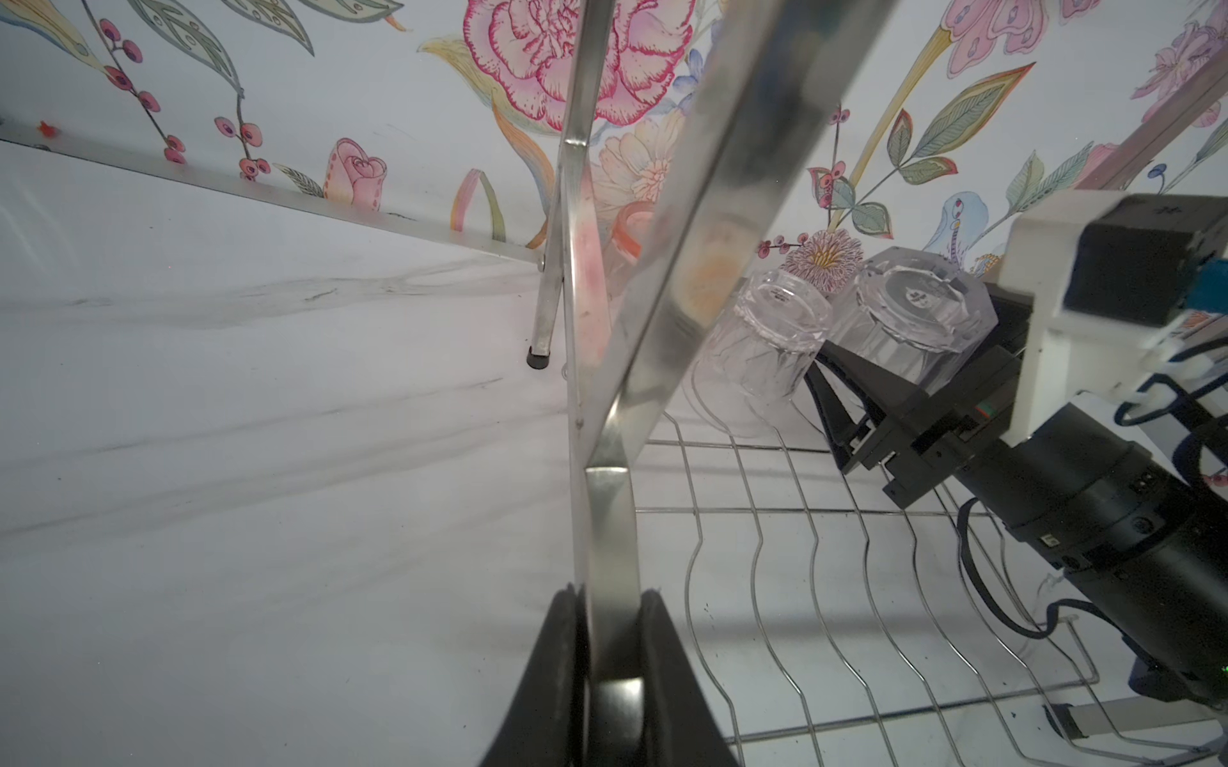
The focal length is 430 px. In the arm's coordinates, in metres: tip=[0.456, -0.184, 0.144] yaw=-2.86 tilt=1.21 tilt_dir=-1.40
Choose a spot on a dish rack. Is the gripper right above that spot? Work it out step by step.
Dish rack: at (867, 669)
Where the gripper would land: (604, 622)
Gap right in the picture ≈ 0.192 m
Gap up in the picture ≈ 0.017 m (as if seen from straight overhead; perspective puts the point's pixel below the landing spot)
Picture right, in the arm's axes = (cos(yaw), sin(yaw)) = (cos(-2.86), sin(-2.86)) = (-0.961, -0.278)
Picture up, in the arm's axes = (-sin(yaw), cos(yaw)) = (0.278, -0.961)
Move = gap right × picture right + gap up × picture up = 0.192 × (-0.961, -0.278) + 0.017 × (0.278, -0.961) = (-0.180, -0.070) m
New position = tip + move = (0.456, -0.184) + (-0.180, -0.070) = (0.276, -0.254) m
Distance to move = √((-0.180)² + (-0.070)²) = 0.193 m
Lined up (within 0.02 m)? 0.193 ≥ 0.02, so no
